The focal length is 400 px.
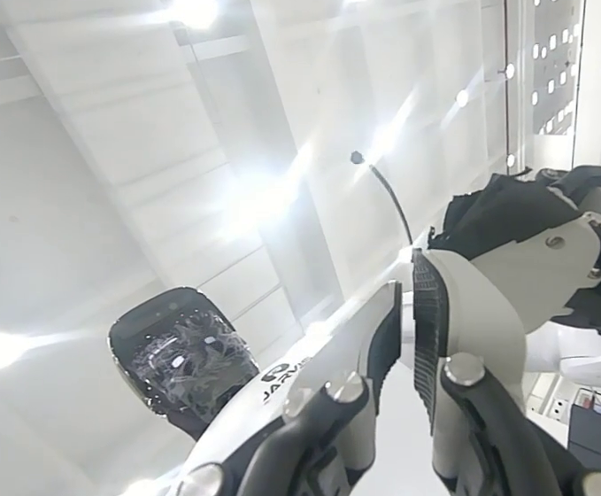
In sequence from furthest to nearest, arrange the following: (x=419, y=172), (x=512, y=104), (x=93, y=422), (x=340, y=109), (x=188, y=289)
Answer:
(x=512, y=104), (x=419, y=172), (x=340, y=109), (x=93, y=422), (x=188, y=289)

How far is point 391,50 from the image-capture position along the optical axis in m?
5.35

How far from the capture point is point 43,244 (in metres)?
4.17

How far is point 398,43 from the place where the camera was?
5.38 m

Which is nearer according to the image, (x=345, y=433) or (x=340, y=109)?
(x=345, y=433)

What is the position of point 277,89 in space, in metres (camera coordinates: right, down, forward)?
(-0.181, -1.763, 4.764)

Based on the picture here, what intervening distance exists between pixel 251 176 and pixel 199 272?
1.27 metres

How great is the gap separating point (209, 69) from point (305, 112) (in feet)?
3.53

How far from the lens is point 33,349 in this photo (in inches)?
161.75

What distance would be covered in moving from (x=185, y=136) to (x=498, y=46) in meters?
5.32

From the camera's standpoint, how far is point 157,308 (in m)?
0.65

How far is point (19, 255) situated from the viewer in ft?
13.49

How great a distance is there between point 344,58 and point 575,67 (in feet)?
13.06

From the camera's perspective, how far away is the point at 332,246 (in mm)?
5516

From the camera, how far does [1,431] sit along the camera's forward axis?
3.95 metres

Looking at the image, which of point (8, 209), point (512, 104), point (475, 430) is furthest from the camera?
point (512, 104)

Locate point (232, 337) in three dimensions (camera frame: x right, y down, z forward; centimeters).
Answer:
(-9.4, 13.9, 63.6)

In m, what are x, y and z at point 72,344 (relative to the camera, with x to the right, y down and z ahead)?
(-1.984, 0.912, 4.236)

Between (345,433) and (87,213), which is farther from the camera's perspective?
(87,213)

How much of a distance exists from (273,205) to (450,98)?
3303 mm

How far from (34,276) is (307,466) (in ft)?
15.34

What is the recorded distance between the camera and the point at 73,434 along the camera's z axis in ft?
14.37

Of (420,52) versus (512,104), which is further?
(512,104)
